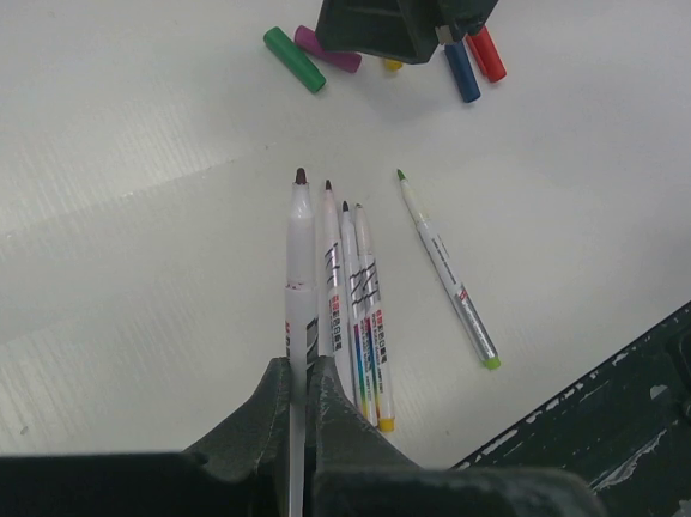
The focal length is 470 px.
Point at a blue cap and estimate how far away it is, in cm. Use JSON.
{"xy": [456, 54], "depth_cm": 30.5}
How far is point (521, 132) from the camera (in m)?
0.33
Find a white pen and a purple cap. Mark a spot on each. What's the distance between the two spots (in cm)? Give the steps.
White pen: pixel (370, 287), depth ~ 26.3 cm
Purple cap: pixel (304, 38), depth ~ 26.9 cm
Offset across the image ~ 15.0 cm
Depth offset = 26.9 - 26.3 = 0.6 cm
Distance = sqrt(offset across the image**2 + depth offset**2) = sqrt(15.0**2 + 0.6**2) = 15.0 cm
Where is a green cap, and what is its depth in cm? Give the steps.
Position in the image: (280, 44)
Opposite edges: (267, 31), (321, 87)
Span in the image = sqrt((321 - 267)**2 + (87 - 31)**2) = 78 px
True span ~ 4.3 cm
Distance from the camera = focal length * true span / span in the image = 470 * 4.3 / 78 = 25.9 cm
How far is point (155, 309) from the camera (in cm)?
23.2
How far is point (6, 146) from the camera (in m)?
0.22
